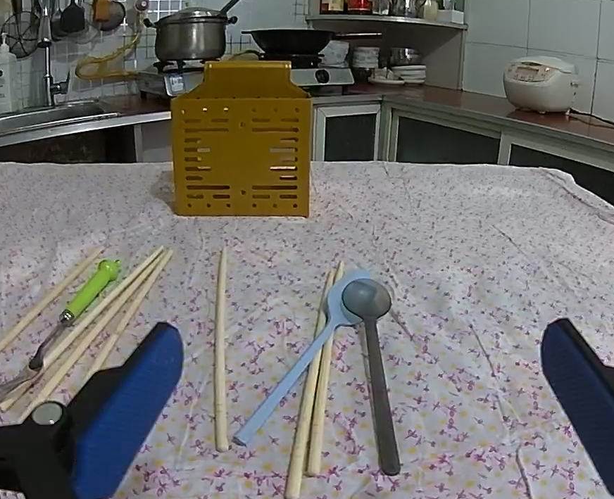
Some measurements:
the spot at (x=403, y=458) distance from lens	20.2 cm
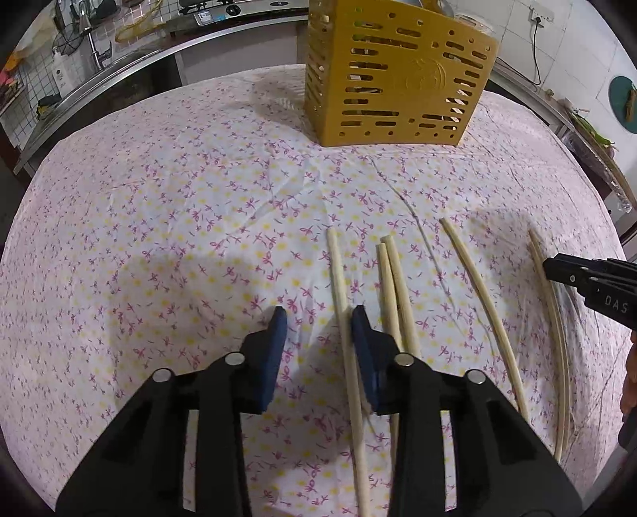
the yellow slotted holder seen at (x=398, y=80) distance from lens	14.4 cm
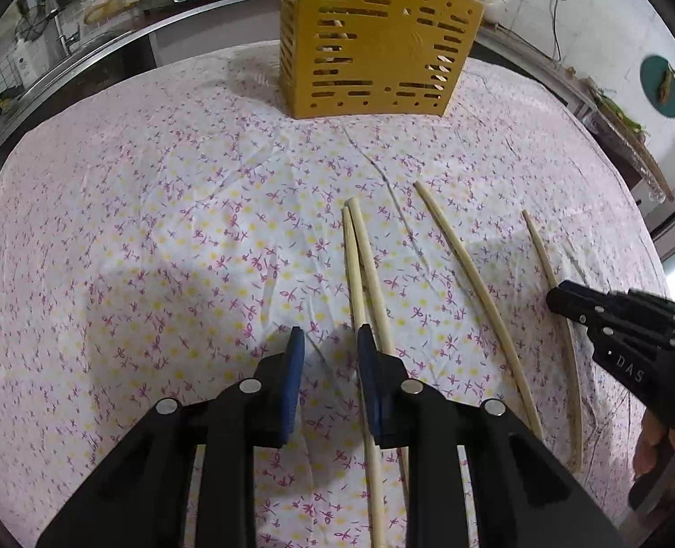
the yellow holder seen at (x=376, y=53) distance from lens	15.9 cm
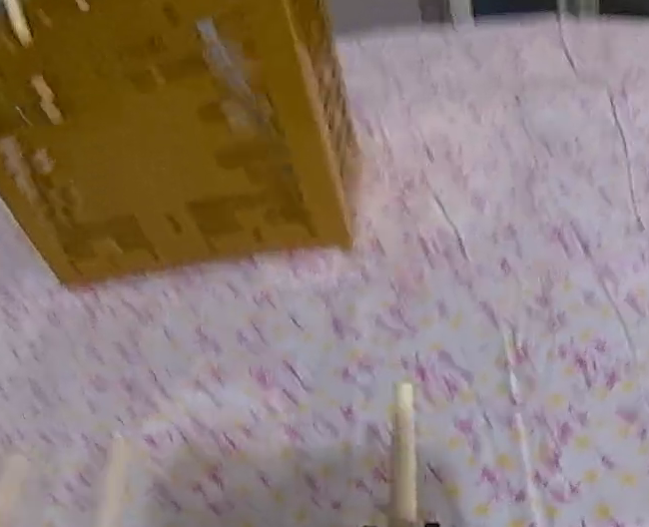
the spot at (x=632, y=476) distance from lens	16.2 cm
